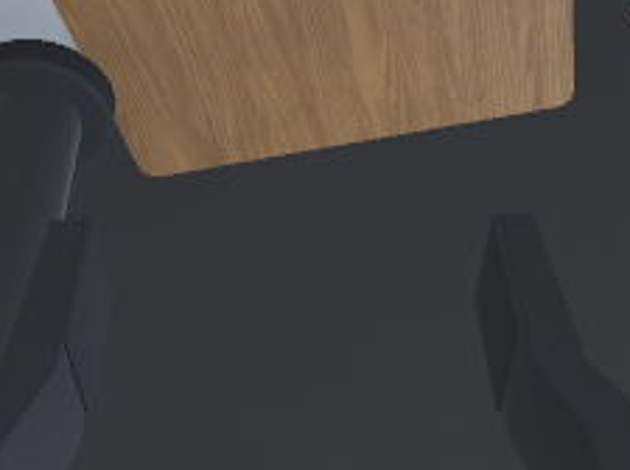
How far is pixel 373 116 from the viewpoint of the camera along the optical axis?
1.835 feet

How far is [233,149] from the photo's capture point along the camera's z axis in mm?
578

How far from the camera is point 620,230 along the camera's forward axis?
2.328 feet

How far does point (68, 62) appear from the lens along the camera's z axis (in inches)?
19.64

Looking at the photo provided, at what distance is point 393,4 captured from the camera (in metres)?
0.490

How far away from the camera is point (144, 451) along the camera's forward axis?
2.370ft
